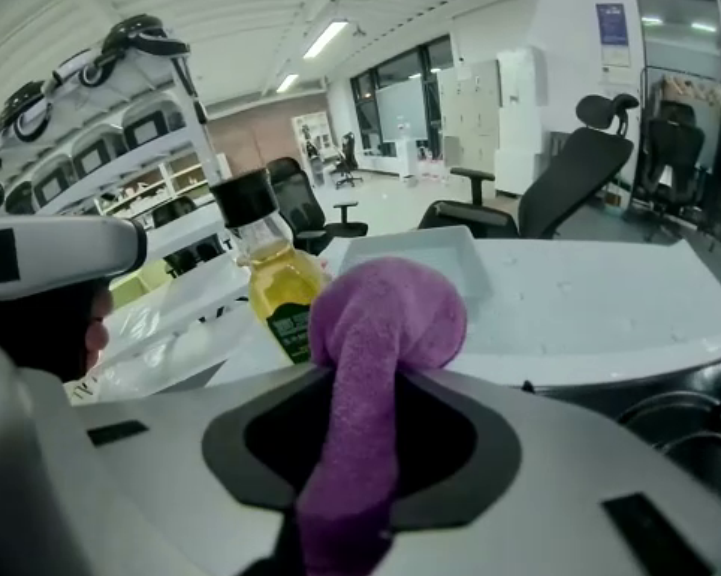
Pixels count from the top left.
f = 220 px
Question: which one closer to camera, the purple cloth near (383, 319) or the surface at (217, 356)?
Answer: the purple cloth near (383, 319)

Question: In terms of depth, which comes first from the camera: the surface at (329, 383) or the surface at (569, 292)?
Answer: the surface at (329, 383)

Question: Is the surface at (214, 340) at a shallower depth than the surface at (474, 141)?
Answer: yes

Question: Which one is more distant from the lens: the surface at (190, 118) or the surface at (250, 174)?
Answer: the surface at (190, 118)

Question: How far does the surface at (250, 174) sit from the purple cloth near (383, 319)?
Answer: approximately 0.100 m

